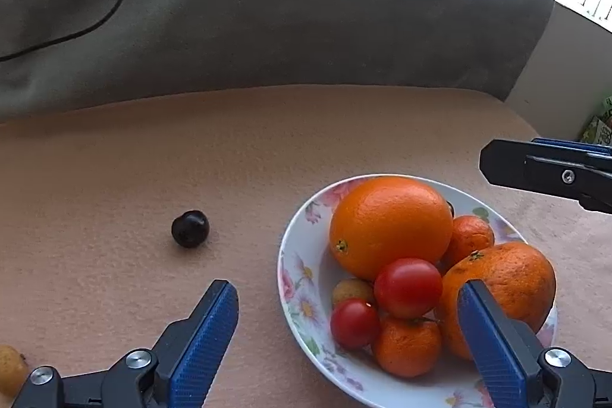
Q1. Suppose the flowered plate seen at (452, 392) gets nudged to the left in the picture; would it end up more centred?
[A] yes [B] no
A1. A

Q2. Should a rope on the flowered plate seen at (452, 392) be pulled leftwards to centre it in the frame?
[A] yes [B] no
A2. A

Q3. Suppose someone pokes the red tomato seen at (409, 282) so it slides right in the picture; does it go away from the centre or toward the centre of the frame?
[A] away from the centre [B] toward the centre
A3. A

